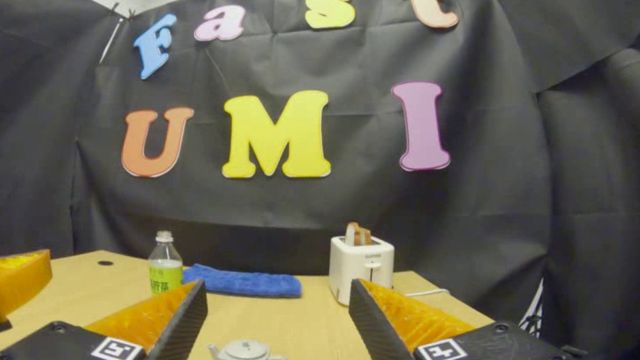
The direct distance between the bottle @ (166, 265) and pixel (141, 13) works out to 176.1 cm.
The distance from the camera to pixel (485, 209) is 81.8 cm.
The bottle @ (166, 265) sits 42.7 cm from the camera.
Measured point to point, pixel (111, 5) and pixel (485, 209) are 240.4 cm apart.
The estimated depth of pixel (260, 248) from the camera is 90.6 cm.
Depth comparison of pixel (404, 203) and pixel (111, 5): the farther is pixel (111, 5).
